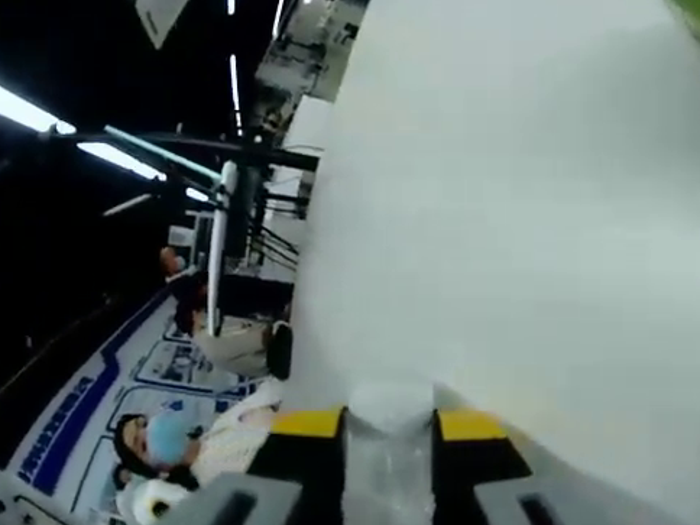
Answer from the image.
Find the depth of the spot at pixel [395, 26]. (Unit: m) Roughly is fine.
approx. 0.28 m
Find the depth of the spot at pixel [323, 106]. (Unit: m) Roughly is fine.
approx. 1.70 m
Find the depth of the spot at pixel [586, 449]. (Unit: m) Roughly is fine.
approx. 0.05 m
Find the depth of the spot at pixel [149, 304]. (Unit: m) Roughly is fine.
approx. 4.17 m
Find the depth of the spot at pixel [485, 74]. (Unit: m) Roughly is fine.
approx. 0.12 m
